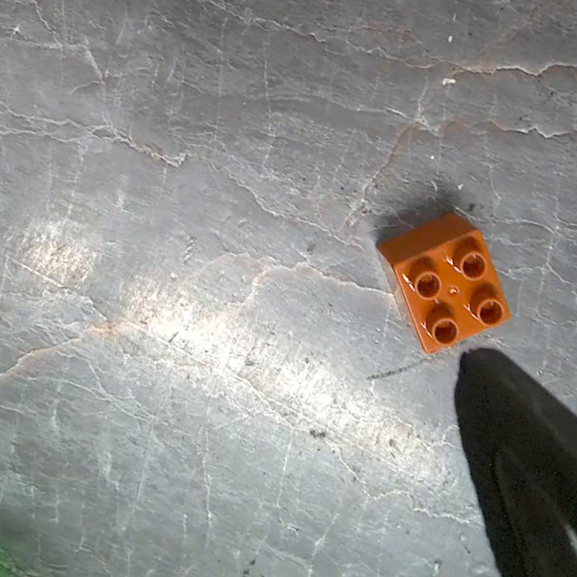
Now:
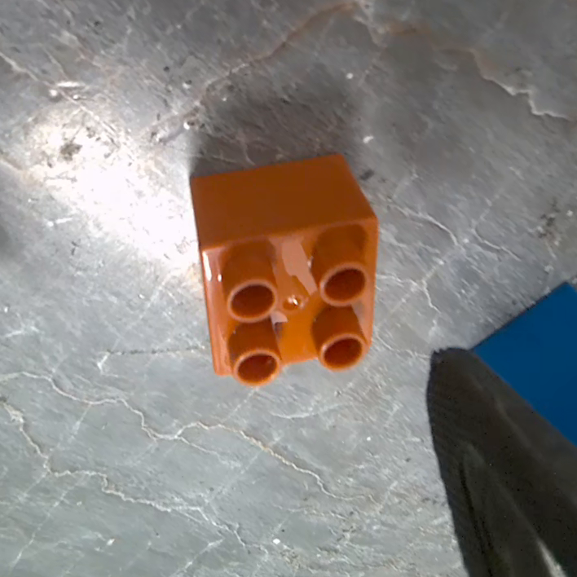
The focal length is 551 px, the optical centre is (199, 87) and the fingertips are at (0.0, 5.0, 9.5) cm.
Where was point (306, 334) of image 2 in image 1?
[470, 297]
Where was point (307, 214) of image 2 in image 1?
[441, 238]
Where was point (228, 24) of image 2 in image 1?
[361, 156]
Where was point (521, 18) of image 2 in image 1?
[504, 94]
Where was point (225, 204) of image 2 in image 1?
[398, 245]
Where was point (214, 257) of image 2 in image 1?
[400, 269]
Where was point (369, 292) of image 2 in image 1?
[491, 270]
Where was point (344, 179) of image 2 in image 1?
[454, 210]
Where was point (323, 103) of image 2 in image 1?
[426, 176]
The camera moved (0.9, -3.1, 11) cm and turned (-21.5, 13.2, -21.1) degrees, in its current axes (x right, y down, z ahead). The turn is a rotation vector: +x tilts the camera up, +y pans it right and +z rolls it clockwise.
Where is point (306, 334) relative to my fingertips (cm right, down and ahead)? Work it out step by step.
Same point in image 1: (470, 297)
Lens distortion: small
Corrected for the turn = (470, 297) rotated by (21.5, -13.2, 21.1) degrees = (269, 127)
Disparity in y = 127 - 334 = -207 px
Pixels from centre = 127 - 87 = 40 px
Depth = (focal length · move down - pixels from centre · move ahead) / disparity = (551 · (-3.1) - 40 · 11) / (-207) = (-1708.1 - 440) / (-207) = -2148.1 / (-207) = 10.4 cm
Right of the camera ≈ 2.0 cm
Down from the camera ≈ 4.4 cm
From the fingertips = (right, down, depth) - fingertips = (2.0, 4.4, 10.4) - (0.0, 5.0, 9.5) = (2.0, -0.6, 0.9) cm
Between the fingers? maybe
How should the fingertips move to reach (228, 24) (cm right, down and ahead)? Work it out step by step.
Same point in image 1: (361, 156)
Lens distortion: small, but non-square pixels can throw off triangulation
Depth ≈ 9.7 cm
Right of the camera = (x - centre x) · depth / focal length = (228 - 199) · 9.7 / 551 = 0.5 cm
Down from the camera = (y - centre y) · depth / focal length = (24 - 87) · 9.7 / 551 = -1.1 cm
From the fingertips = (right, down, depth) - fingertips = (0.5, -1.1, 9.7) - (0.0, 5.0, 9.5) = (0.5, -6.1, 0.2) cm
Between the fingers? no
